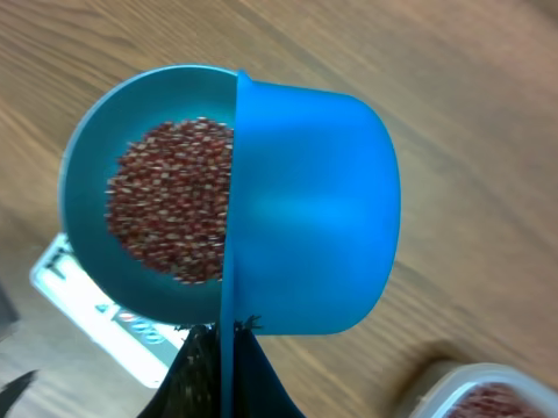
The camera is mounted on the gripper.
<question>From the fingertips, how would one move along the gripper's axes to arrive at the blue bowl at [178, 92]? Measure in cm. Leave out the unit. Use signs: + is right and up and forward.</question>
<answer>-3.8, +3.4, +20.6</answer>
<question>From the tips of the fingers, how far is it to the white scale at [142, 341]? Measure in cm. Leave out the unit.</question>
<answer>25.1</answer>
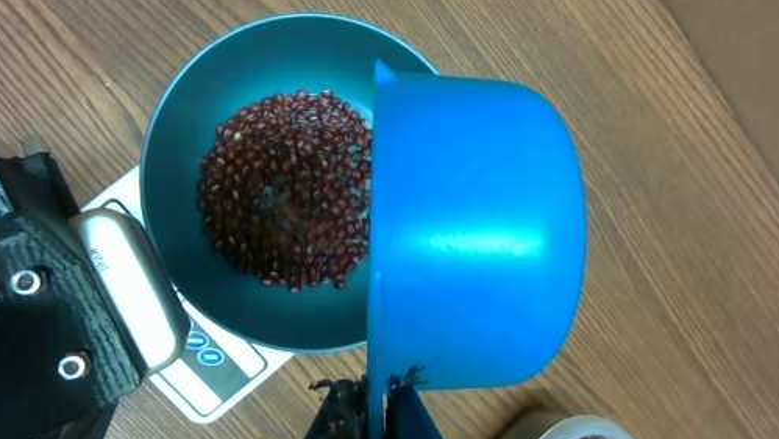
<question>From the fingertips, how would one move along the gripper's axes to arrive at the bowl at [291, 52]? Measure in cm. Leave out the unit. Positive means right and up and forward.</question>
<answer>-5.3, +4.2, +21.3</answer>
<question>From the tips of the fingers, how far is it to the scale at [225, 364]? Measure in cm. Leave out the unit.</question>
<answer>25.6</answer>
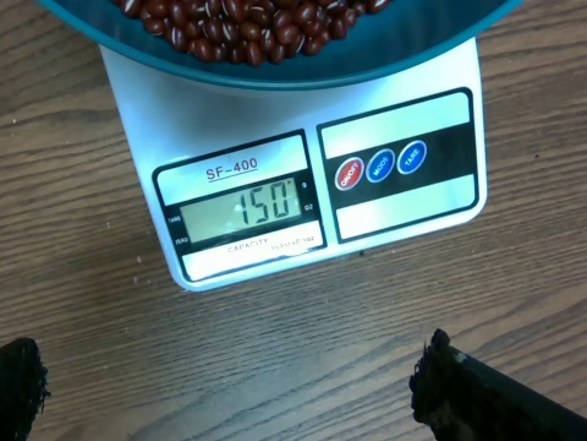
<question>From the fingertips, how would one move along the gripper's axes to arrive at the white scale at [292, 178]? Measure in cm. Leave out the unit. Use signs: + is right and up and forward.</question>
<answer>+2.4, +1.2, +9.6</answer>
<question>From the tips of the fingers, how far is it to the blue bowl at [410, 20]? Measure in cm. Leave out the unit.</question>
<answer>11.2</answer>
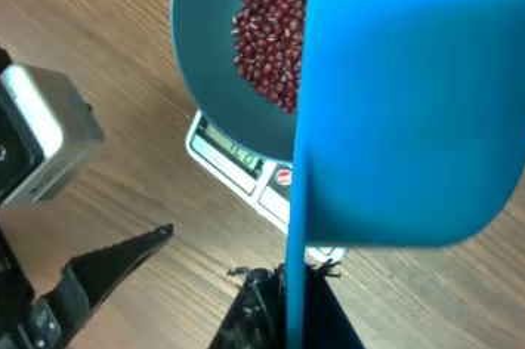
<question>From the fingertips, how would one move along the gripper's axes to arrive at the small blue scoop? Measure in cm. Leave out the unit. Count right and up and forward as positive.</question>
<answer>+2.6, +3.5, +2.1</answer>
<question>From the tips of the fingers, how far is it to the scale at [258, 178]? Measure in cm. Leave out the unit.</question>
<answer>26.7</answer>
